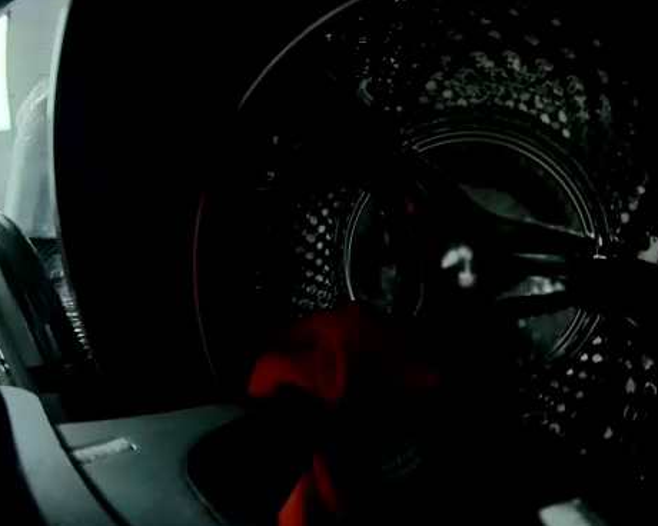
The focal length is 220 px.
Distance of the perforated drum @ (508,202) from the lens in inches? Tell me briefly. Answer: Roughly 11.3 inches.
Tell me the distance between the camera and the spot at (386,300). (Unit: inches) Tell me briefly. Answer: Close to 18.1 inches.
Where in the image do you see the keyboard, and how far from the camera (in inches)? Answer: I can't spot any keyboard.
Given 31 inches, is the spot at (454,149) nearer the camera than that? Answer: Yes.
